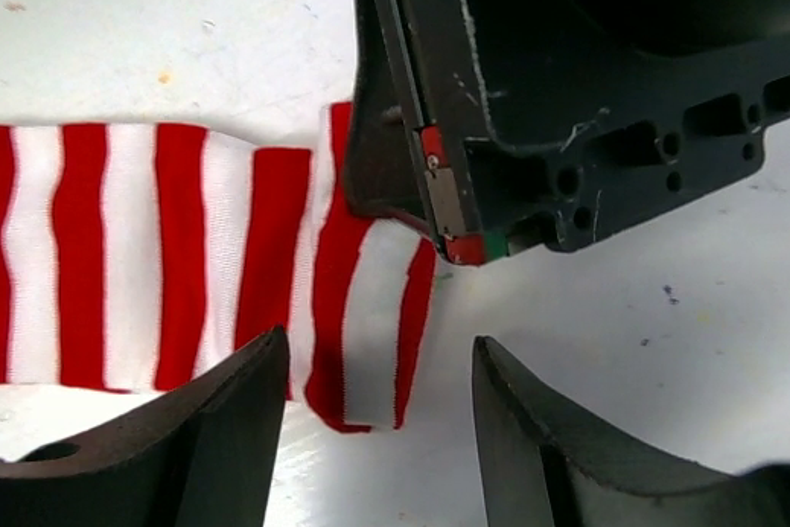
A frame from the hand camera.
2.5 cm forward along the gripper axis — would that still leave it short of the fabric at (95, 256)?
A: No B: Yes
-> B
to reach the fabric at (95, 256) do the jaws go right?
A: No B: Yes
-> A
